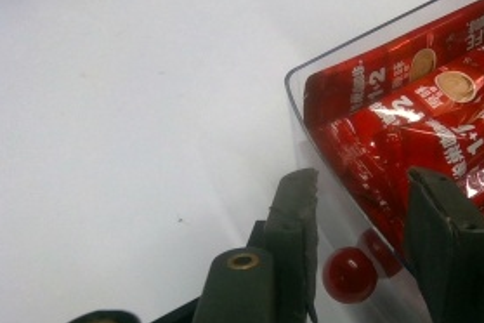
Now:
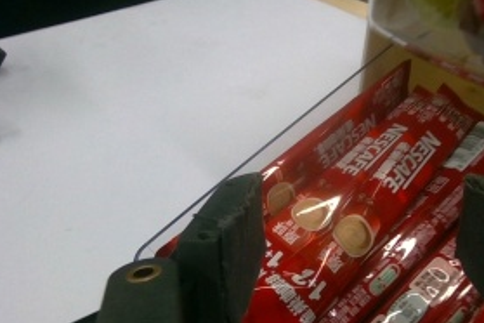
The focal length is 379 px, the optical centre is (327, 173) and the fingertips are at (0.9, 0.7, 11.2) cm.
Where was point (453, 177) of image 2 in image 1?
out of view
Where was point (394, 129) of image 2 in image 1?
out of view
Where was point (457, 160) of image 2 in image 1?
out of view
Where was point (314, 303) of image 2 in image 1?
[468, 157]
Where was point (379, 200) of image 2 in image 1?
out of view
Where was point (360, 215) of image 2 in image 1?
out of view
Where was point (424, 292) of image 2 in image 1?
out of view
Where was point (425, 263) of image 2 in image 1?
out of view
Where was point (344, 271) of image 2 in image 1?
out of view
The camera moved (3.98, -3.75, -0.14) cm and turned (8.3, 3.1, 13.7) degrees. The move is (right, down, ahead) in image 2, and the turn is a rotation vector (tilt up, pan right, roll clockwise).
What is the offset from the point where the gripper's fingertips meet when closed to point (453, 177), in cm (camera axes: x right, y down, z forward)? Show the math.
In image 1: out of view, so can't triangulate
Estimated depth ≈ 15.5 cm
Right of the camera = (x - centre x) × depth / focal length = (453 - 327) × 15.5 / 379 = 5.2 cm
Down from the camera = (y - centre y) × depth / focal length = (177 - 173) × 15.5 / 379 = 0.2 cm
From the fingertips = (right, down, depth) - fingertips = (5.2, 0.2, 15.5) - (0.9, 0.7, 11.2) = (4.3, -0.5, 4.3) cm
Between the fingers? no
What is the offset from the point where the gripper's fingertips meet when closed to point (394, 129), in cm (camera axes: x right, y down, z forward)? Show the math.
In image 1: out of view, so can't triangulate
Estimated depth ≈ 17.5 cm
Right of the camera = (x - centre x) × depth / focal length = (394 - 327) × 17.5 / 379 = 3.1 cm
Down from the camera = (y - centre y) × depth / focal length = (129 - 173) × 17.5 / 379 = -2.0 cm
From the fingertips = (right, down, depth) - fingertips = (3.1, -2.0, 17.5) - (0.9, 0.7, 11.2) = (2.2, -2.7, 6.3) cm
Between the fingers? no
